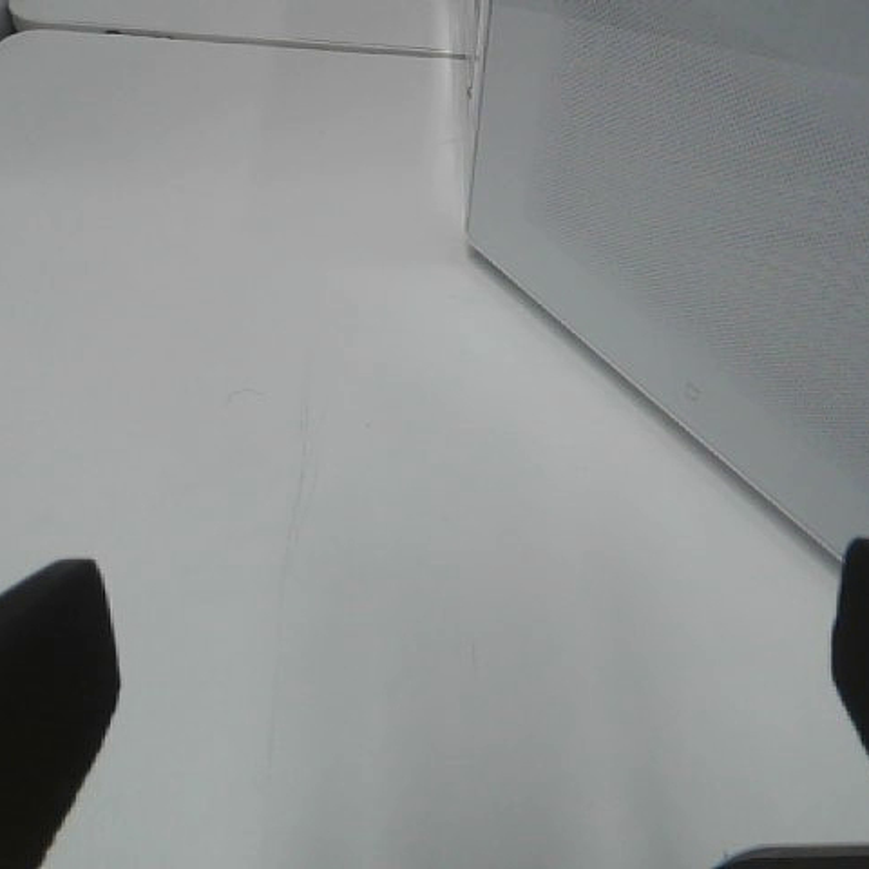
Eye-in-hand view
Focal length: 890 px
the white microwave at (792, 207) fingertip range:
11.3 in.
